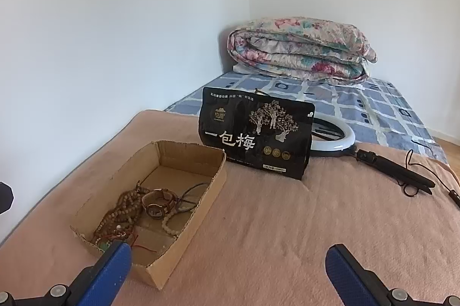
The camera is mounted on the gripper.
Query: How wide is the black snack bag located at (261, 132), so I know how far to open the claw? Tell me briefly.
Result: Just about 14.5 cm.
Query: What distance is the cardboard box located at (172, 166) from the camera at? Tell me briefly.
Result: Estimated at 48.5 cm.
